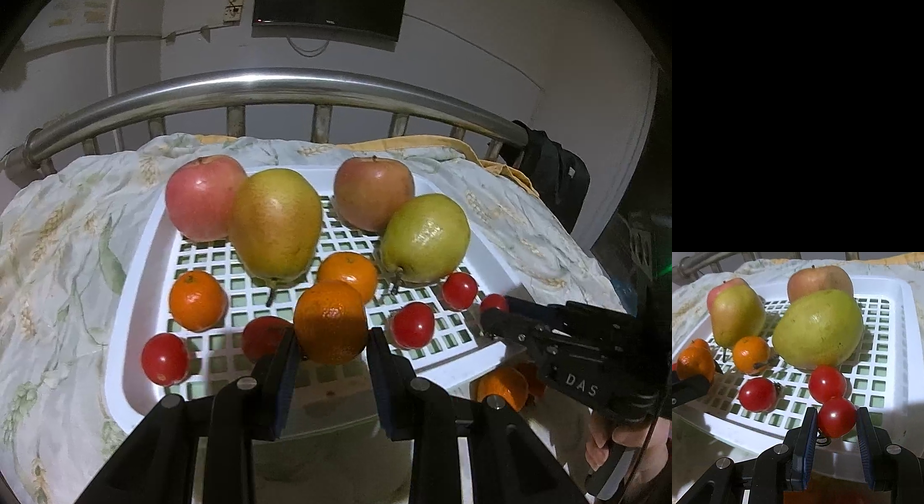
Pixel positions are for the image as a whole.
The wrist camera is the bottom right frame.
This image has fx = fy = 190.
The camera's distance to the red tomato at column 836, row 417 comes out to 11.3 cm.
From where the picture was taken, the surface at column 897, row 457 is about 6.7 cm away.
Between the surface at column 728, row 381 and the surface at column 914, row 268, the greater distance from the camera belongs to the surface at column 914, row 268.
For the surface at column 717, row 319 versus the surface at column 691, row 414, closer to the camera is the surface at column 691, row 414.
